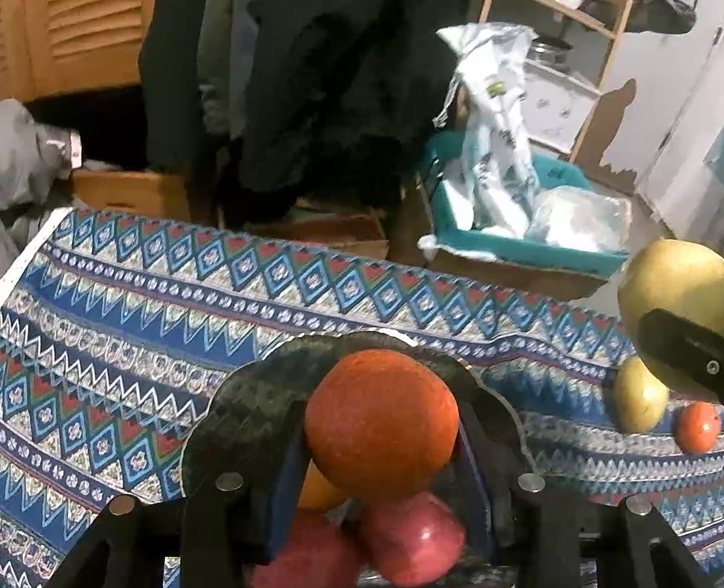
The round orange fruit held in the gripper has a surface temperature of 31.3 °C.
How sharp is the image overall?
Fairly clear, slightly soft
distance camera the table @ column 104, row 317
302 mm
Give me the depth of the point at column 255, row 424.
279 mm
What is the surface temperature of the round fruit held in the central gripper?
Its surface temperature is 31.3 °C.
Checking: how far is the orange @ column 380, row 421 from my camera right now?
90 mm
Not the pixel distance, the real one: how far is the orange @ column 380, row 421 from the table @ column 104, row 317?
333 mm
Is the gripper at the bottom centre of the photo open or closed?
Partly open, closed around a round orange fruit
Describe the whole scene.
A gripper holds a round orange fruit above a dark, scalloped dish with more fruit in it, on a table covered with a blue patterned cloth. At the right, a yellowish fruit is by another dark gripper part, with a smaller yellow fruit and a small orange-red one on the cloth. Behind the table are dark hanging clothes, a teal bin with plastic bags and some shelving.
